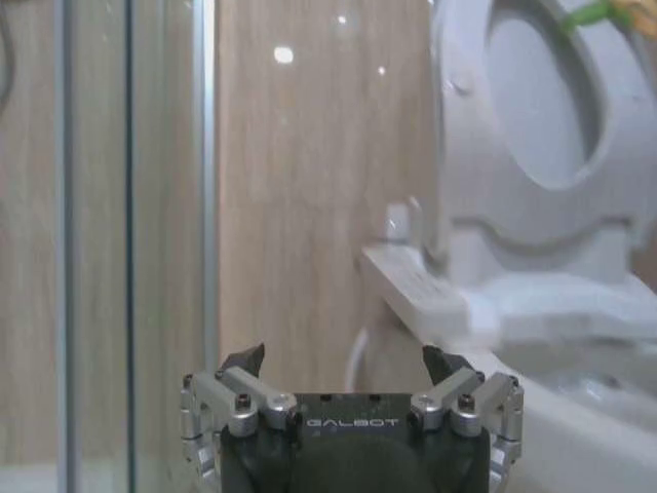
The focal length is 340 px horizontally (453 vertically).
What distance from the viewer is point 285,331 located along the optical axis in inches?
33.47

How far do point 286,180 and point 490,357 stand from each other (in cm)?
57.6

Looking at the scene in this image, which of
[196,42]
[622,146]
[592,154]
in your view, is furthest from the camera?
[196,42]

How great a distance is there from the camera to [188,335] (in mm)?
774

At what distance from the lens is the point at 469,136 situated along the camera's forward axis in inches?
20.53

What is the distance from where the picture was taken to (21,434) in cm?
76.1

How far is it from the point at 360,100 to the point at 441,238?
448 mm

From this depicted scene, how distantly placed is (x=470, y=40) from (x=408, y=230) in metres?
0.28

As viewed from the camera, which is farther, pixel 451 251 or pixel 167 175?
pixel 167 175

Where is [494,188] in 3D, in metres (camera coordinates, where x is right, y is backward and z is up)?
(0.259, -0.528, 0.068)

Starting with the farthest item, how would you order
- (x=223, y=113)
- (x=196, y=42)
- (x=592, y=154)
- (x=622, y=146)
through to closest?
(x=223, y=113)
(x=196, y=42)
(x=592, y=154)
(x=622, y=146)

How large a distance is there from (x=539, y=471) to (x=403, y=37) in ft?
2.69

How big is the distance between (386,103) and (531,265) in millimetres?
480

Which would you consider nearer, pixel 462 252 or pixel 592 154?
pixel 462 252

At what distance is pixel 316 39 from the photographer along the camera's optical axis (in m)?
0.87

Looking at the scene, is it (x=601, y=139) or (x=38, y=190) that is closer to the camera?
(x=601, y=139)

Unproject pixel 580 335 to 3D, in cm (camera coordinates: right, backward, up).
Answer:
(39.7, -52.5, -10.7)

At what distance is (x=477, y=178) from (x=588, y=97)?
267 mm

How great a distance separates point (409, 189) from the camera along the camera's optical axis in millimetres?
883

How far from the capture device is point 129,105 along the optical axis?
45.5 centimetres

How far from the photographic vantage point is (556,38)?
2.043ft

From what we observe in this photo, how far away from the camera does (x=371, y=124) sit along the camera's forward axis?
0.88 meters

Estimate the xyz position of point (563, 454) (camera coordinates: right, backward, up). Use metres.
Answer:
(0.213, -0.303, -0.144)
